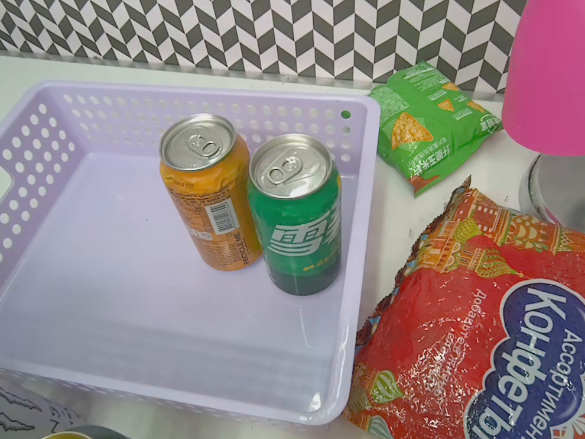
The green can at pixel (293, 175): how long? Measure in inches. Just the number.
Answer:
4.7
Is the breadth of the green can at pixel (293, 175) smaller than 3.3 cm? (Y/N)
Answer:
N.
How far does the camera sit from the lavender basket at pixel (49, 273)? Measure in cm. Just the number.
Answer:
36.5
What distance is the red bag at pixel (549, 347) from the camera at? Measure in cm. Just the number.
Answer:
25.5
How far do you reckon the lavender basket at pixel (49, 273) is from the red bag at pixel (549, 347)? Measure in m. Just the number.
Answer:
0.407
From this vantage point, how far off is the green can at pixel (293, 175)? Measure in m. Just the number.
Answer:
0.257
